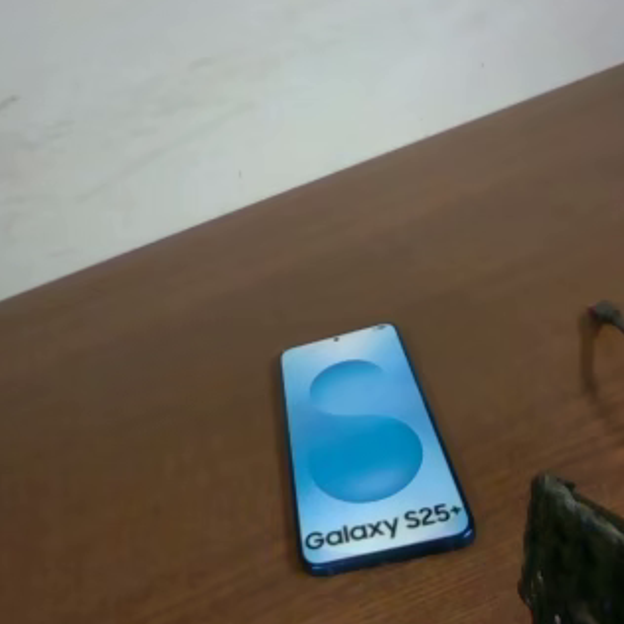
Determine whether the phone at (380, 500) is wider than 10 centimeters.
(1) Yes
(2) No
2

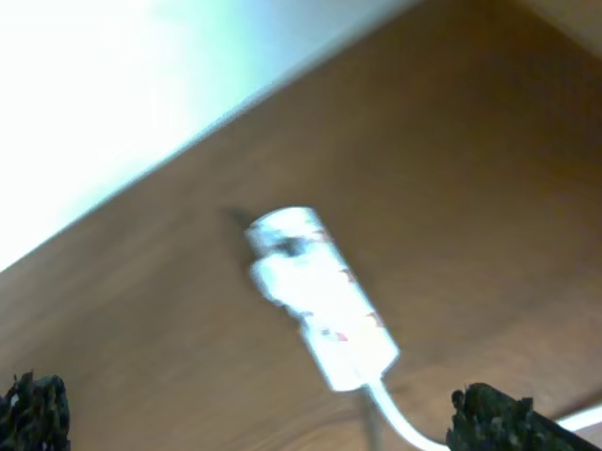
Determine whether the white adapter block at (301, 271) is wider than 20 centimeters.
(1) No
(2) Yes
1

